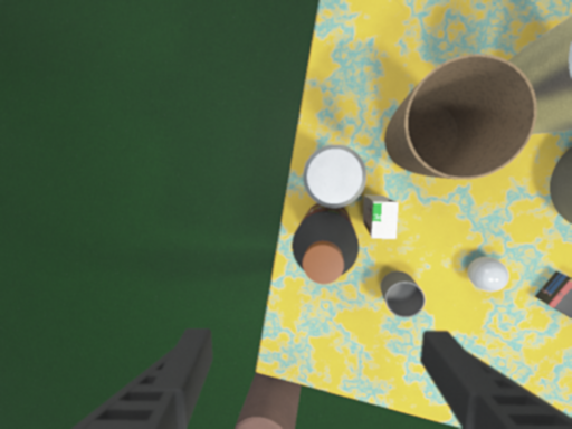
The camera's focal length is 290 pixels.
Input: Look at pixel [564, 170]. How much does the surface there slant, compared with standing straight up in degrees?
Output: 0
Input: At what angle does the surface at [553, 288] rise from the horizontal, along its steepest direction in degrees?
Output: 89
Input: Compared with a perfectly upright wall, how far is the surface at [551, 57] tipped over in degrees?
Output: 0
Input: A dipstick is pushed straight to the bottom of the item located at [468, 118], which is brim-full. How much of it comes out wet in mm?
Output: 123
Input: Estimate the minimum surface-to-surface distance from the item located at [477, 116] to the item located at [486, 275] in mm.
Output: 115
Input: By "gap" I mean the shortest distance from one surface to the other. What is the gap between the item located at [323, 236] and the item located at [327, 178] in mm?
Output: 7
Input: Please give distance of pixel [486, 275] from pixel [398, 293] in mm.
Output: 100
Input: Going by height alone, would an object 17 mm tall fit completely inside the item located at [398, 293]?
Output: yep
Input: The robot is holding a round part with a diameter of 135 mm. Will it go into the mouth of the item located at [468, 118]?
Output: nope
